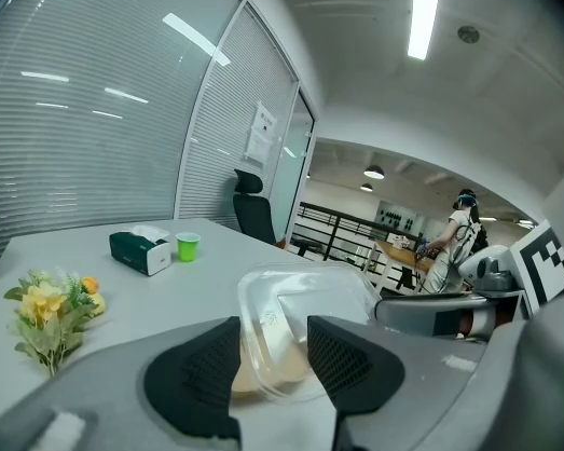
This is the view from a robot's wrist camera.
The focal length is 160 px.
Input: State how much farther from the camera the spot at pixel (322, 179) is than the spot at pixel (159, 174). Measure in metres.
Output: 3.62m
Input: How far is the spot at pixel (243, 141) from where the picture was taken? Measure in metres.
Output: 1.17m
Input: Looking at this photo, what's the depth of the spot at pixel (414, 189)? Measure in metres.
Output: 3.65m
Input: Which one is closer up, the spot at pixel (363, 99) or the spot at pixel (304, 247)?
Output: the spot at pixel (304, 247)
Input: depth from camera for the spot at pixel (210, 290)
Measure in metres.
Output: 0.35m
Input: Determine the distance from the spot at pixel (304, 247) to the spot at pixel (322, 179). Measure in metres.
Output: 3.35m
